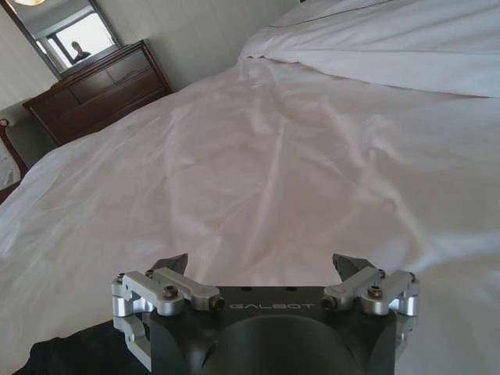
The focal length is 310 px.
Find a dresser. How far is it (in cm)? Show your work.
Position in the image: (86, 101)
Edges: (43, 124), (156, 65)
Apparent size = sqrt((156 - 43)^2 + (124 - 65)^2) = 127 px
Actual size: about 109.6 cm
Depth = focal length * actual size / apparent size = 310 * 109.6 / 127 = 267.5 cm
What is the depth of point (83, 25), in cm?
273.2
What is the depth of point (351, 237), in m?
0.283
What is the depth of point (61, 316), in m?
0.382
